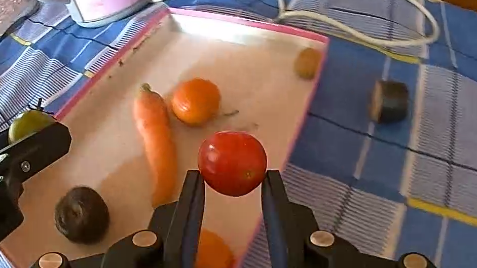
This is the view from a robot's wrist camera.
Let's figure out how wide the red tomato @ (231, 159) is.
The span of the red tomato @ (231, 159) from edge to edge is 0.026 m.
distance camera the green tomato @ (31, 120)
The green tomato @ (31, 120) sits 0.148 m from the camera.
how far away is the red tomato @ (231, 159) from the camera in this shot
The range from the camera to the red tomato @ (231, 159) is 0.112 m.
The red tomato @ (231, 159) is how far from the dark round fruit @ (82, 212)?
The straight-line distance between the dark round fruit @ (82, 212) and the red tomato @ (231, 159) is 0.135 m.
